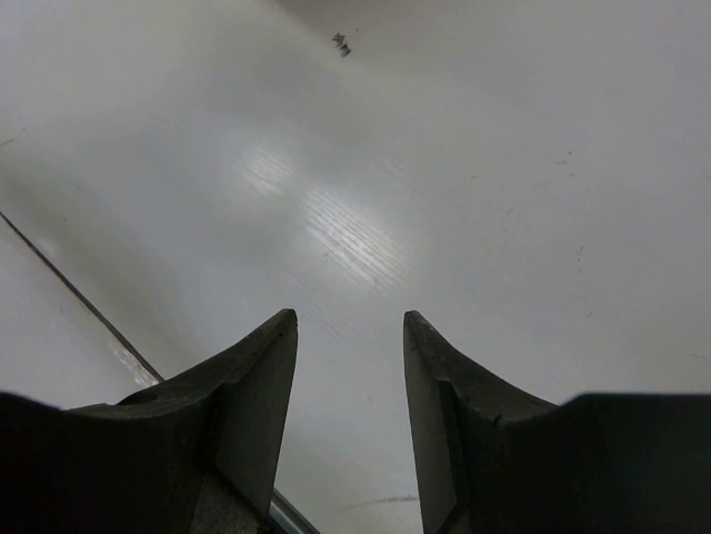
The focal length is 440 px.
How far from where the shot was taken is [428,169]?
1.392ft

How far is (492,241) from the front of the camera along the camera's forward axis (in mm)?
401

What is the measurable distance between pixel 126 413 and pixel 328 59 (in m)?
0.470

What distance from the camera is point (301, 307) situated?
422 mm

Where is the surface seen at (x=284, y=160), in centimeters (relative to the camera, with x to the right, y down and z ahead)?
(-8.4, -10.7, 45.3)

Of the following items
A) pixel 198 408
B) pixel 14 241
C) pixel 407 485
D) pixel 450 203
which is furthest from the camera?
pixel 14 241

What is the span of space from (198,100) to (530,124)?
0.356 meters

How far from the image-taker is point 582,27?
423mm

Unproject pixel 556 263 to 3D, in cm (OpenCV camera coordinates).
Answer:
(17.0, -0.1, 38.8)

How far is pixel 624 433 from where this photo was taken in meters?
0.031

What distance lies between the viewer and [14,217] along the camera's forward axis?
1.643 ft

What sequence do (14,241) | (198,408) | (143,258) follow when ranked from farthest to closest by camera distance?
(14,241)
(143,258)
(198,408)

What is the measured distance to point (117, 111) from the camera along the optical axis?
0.503m

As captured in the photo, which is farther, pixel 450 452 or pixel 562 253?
pixel 562 253

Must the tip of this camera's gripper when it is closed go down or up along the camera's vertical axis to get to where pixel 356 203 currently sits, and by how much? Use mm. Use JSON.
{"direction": "up", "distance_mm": 79}

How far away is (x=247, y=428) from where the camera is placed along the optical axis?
90 millimetres

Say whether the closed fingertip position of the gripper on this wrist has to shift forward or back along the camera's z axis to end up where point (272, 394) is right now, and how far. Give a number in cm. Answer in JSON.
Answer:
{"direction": "back", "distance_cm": 3.6}

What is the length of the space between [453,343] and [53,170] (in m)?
0.491

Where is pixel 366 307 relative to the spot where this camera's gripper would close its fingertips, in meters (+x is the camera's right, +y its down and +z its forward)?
(0.006, 0.022, 0.262)

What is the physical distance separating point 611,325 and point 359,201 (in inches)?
9.93

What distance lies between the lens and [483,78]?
0.431 m

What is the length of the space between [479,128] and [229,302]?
0.300m

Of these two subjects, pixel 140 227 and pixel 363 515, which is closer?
pixel 363 515

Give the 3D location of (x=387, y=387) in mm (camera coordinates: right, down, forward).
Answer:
(20, 112, 394)

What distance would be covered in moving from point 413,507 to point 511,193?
294mm

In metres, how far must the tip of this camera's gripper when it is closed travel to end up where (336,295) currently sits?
0.270

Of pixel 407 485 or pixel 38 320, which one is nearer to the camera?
pixel 407 485
